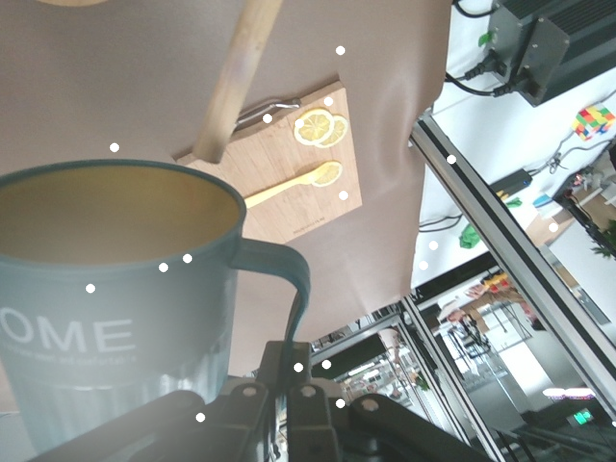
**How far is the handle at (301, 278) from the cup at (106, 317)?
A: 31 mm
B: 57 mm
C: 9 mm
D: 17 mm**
B

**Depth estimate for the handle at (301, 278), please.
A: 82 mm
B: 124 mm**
B

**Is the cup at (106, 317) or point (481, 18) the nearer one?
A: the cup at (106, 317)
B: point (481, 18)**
A

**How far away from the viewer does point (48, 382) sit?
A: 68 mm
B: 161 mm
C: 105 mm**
C

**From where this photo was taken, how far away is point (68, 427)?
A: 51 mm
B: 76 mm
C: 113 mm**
C

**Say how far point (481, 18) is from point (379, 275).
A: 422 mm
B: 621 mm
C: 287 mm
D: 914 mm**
D

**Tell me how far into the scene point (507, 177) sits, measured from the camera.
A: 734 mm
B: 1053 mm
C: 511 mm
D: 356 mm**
B

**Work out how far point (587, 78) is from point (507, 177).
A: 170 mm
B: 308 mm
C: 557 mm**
C

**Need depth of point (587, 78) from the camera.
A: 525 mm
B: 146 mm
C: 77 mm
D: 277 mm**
A

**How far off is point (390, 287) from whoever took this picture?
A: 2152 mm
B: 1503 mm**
B

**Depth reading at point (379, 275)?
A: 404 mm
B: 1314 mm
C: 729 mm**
B

